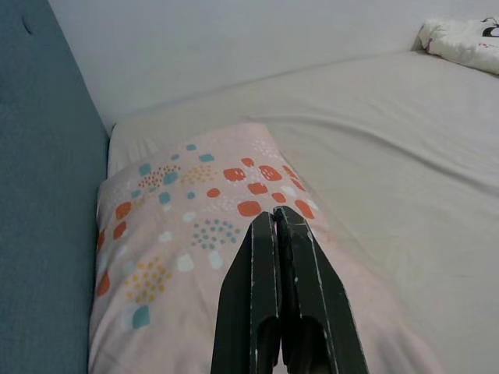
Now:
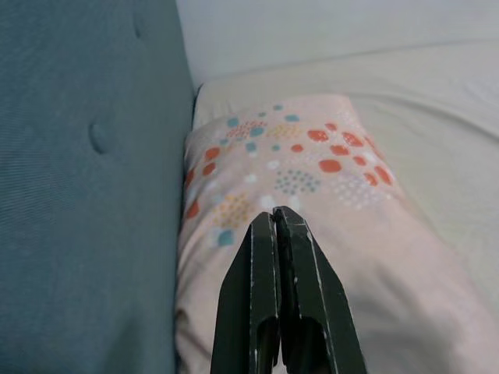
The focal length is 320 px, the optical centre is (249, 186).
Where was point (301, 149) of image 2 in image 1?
[218, 193]
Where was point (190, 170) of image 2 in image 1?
[101, 232]
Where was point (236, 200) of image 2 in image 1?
[150, 266]
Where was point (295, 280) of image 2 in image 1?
on the gripper
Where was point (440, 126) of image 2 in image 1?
[354, 142]
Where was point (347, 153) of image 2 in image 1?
[266, 190]
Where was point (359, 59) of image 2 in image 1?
[272, 82]
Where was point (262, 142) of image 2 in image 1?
[176, 190]
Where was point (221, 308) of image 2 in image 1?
on the gripper
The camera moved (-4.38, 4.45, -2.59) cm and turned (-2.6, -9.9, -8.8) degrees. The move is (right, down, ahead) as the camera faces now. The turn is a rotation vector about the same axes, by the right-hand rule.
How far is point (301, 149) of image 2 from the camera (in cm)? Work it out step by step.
Same point in image 1: (218, 193)
Lens distortion: small
With the camera's turn undone = (218, 193) rotated by (2.6, 9.9, 8.8) degrees = (274, 178)
Parallax in y = 178 − 149 = 29 px
Pixels from centre = 178 − 186 = -8 px
Depth = (focal length × move down − pixels from centre × move ahead) / parallax = (320 × 4.45 − (-8) × (-2.59)) / 29 = (1424 − 20.72) / 29 = 1403.28 / 29 = 48.4 cm
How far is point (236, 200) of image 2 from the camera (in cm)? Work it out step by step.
Same point in image 1: (150, 266)
Lens distortion: small
With the camera's turn undone = (150, 266) rotated by (2.6, 9.9, 8.8) degrees = (199, 237)
Parallax in x = 199 − 236 = -37 px
Pixels from centre = 199 − 249 = -50 px
Depth = (focal length × move right − pixels from centre × move ahead) / parallax = (320 × (-4.38) − (-50) × (-2.59)) / (-37) = (-1401.6 − 129.5) / (-37) = -1531.1 / (-37) = 41.4 cm
